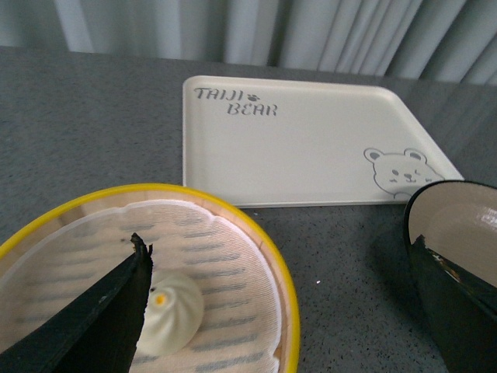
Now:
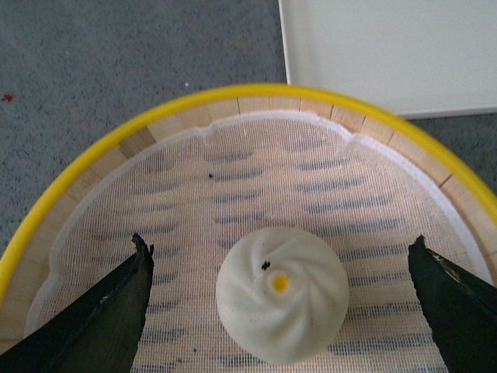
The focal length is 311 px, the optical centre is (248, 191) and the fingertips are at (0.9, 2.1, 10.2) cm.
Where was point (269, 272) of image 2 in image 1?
[154, 293]
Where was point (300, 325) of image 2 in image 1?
[169, 324]
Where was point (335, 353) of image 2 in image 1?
[195, 350]
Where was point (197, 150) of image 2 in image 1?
[115, 222]
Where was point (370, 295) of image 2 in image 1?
[219, 314]
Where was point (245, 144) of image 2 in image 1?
[149, 220]
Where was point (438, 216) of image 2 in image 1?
[259, 265]
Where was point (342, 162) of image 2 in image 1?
[210, 233]
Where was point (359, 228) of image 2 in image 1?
[217, 273]
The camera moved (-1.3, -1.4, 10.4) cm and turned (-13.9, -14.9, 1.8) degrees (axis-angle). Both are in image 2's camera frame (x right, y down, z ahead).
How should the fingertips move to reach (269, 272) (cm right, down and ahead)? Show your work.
Match in image 1: (154, 293)
Lens distortion: small
Without the rotation = (154, 293) rotated by (13.9, 14.9, -1.8) degrees = (242, 213)
Shift in y = 213 - 272 = -59 px
Pixels from centre = 213 - 191 = 22 px
Depth = (focal length * move down - pixels from centre * move ahead) / shift = (311 * (-1.4) - 22 * 10.4) / (-59) = (-435.4 - 228.8) / (-59) = -664.2 / (-59) = 11.3 cm
Right of the camera = (x - centre x) * depth / focal length = (269 - 248) * 11.3 / 311 = 0.8 cm
Down from the camera = (y - centre y) * depth / focal length = (272 - 191) * 11.3 / 311 = 2.9 cm
From the fingertips = (right, down, depth) - fingertips = (0.8, 2.9, 11.3) - (0.9, 2.1, 10.2) = (-0.1, 0.8, 1.1) cm
Between the fingers? maybe
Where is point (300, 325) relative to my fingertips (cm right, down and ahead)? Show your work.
Match in image 1: (169, 324)
Lens distortion: small
Without the rotation = (169, 324) rotated by (13.9, 14.9, -1.8) degrees = (257, 240)
Shift in y = 240 - 325 = -85 px
Pixels from centre = 240 - 191 = 49 px
Depth = (focal length * move down - pixels from centre * move ahead) / shift = (311 * (-1.4) - 49 * 10.4) / (-85) = (-435.4 - 509.6) / (-85) = -945 / (-85) = 11.1 cm
Right of the camera = (x - centre x) * depth / focal length = (300 - 248) * 11.1 / 311 = 1.9 cm
Down from the camera = (y - centre y) * depth / focal length = (325 - 191) * 11.1 / 311 = 4.8 cm
From the fingertips = (right, down, depth) - fingertips = (1.9, 4.8, 11.1) - (0.9, 2.1, 10.2) = (1.0, 2.7, 0.9) cm
Between the fingers? no
